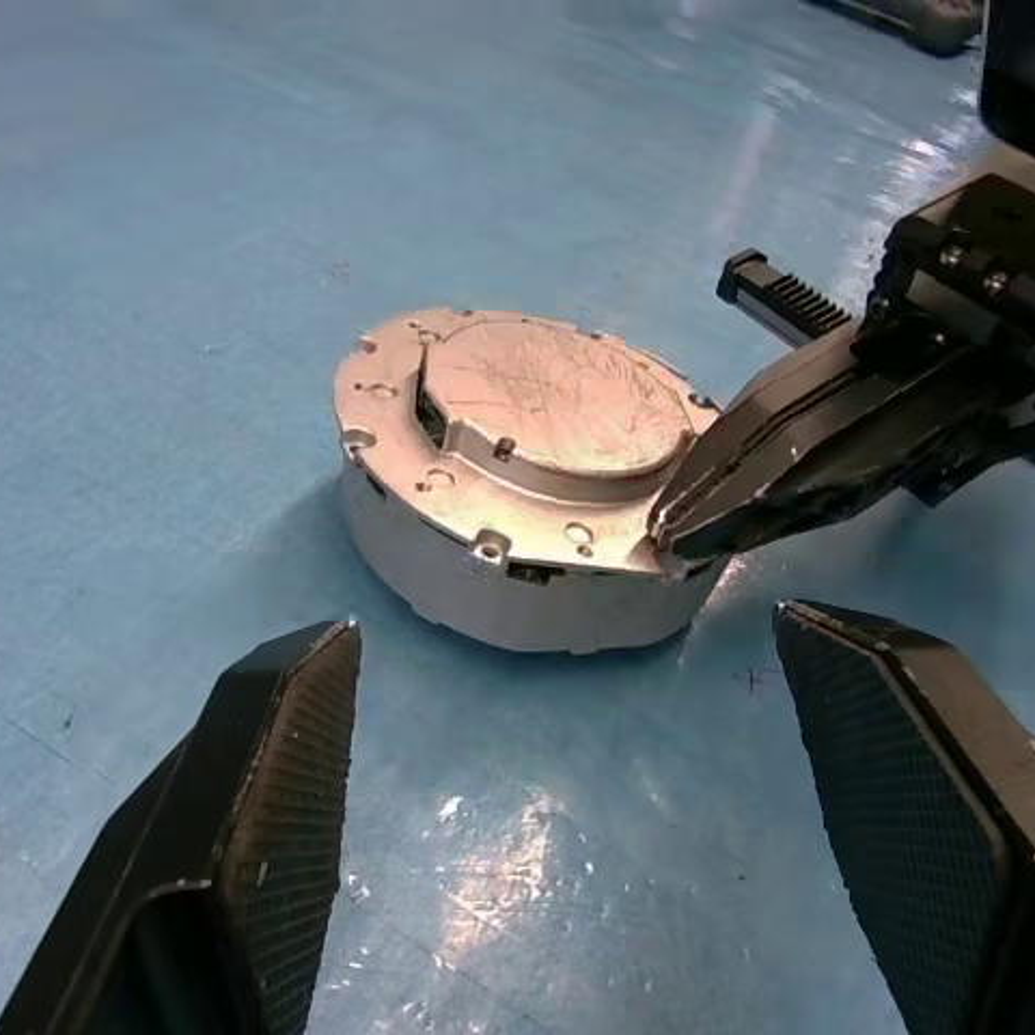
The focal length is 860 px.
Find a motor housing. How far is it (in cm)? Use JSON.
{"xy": [492, 578], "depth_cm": 16.3}
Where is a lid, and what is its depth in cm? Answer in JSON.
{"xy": [557, 406], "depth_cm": 18.0}
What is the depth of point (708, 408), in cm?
19.3
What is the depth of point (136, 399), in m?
0.22
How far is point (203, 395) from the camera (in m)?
0.23
